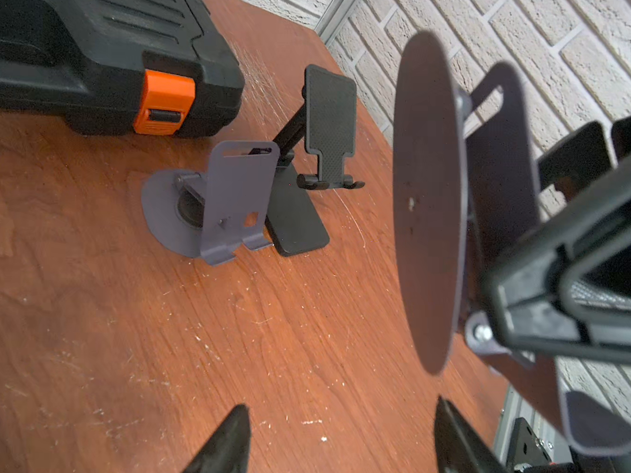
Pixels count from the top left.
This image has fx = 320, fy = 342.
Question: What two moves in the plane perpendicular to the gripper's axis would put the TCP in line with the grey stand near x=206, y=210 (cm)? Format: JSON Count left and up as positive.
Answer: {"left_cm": 9.4, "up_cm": 0.3}

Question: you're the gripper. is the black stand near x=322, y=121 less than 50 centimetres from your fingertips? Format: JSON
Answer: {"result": true}

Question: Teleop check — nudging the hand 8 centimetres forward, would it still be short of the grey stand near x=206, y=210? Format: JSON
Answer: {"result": true}

